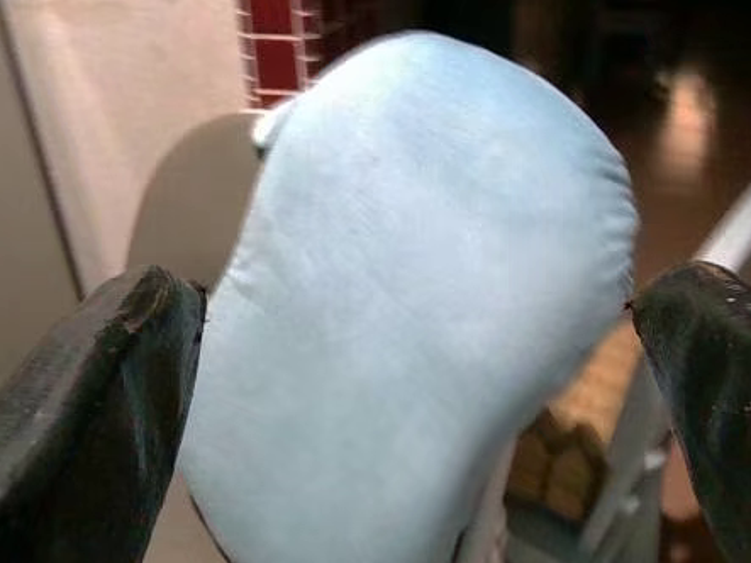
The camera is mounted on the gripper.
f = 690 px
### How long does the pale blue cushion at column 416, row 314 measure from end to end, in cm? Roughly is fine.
roughly 47 centimeters

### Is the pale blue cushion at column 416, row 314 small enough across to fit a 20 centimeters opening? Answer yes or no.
no

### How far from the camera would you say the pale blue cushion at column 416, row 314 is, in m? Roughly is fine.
roughly 0.49 meters

